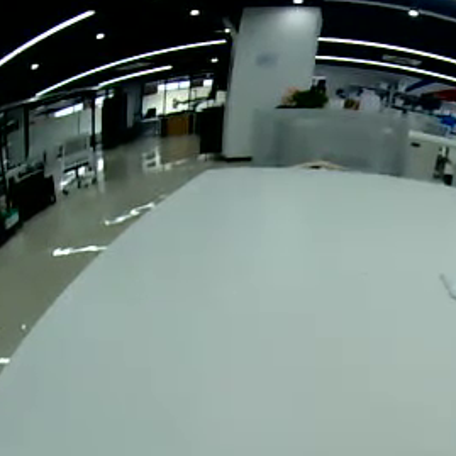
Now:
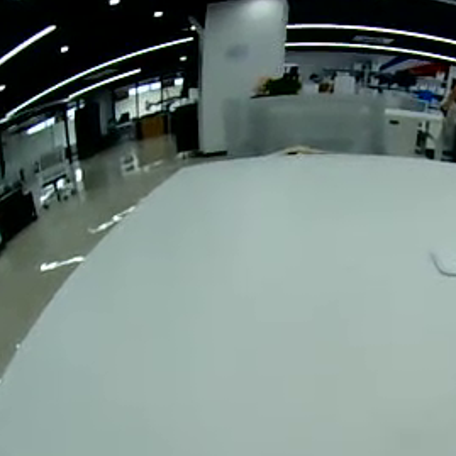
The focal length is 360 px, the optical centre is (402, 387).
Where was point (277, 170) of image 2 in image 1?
[298, 182]
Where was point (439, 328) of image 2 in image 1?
[446, 349]
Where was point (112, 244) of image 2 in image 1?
[131, 239]
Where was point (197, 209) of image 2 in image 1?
[219, 212]
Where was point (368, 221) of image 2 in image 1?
[385, 240]
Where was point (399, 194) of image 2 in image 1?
[416, 217]
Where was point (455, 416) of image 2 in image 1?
[455, 433]
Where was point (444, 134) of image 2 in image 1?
out of view
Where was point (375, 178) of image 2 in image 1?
[393, 200]
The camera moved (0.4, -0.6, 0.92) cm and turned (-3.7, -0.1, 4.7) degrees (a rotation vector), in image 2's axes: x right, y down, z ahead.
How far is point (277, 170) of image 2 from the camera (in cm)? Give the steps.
Match in image 1: (298, 182)
Lens distortion: too large to triangulate
Depth ≈ 56.7 cm
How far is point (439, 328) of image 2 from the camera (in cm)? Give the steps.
Match in image 1: (446, 349)
Lens distortion: small
Without the rotation = (446, 349) rotated by (3.7, 0.1, -4.7) degrees = (443, 322)
Shift in y = 322 − 328 = -6 px, too small to triangulate
Depth ≈ 28.4 cm
